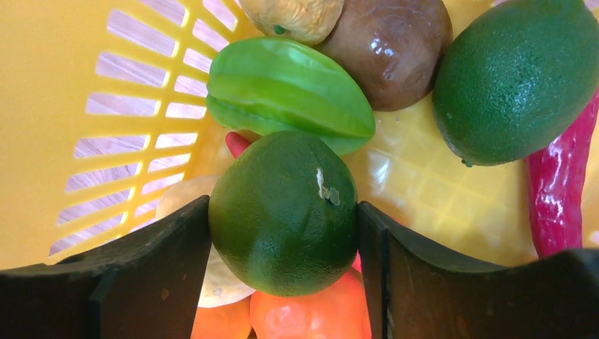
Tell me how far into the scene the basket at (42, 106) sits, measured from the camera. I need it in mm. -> I'd estimate 94 mm.
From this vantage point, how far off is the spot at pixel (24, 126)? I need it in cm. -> It's roughly 9.1 cm from the lens.
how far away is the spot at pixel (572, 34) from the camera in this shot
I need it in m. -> 0.125 m, roughly.
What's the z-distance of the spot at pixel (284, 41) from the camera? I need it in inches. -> About 6.1 in from the camera.
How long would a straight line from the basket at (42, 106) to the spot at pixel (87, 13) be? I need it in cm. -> Roughly 3.2 cm in a straight line.
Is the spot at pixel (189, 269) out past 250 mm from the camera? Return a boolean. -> false
